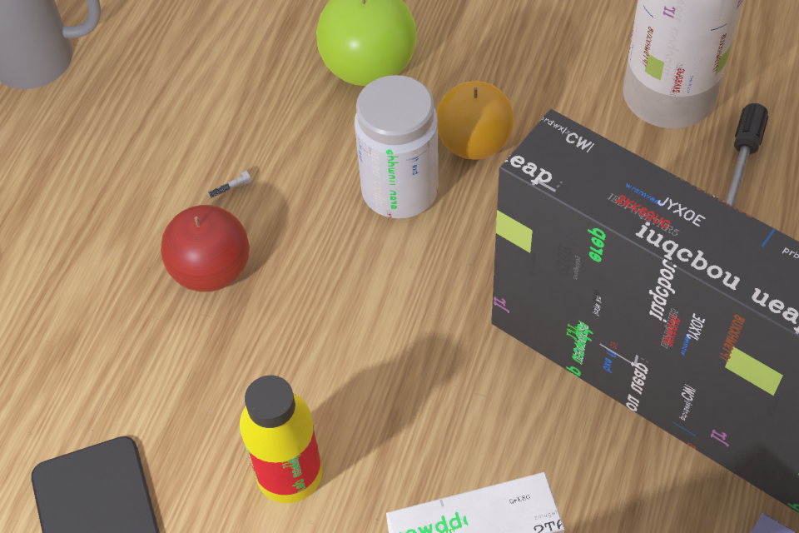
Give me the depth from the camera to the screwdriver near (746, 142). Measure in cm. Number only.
100.3
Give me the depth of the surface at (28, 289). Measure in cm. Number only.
97.5
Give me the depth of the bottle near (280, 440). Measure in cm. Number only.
80.2
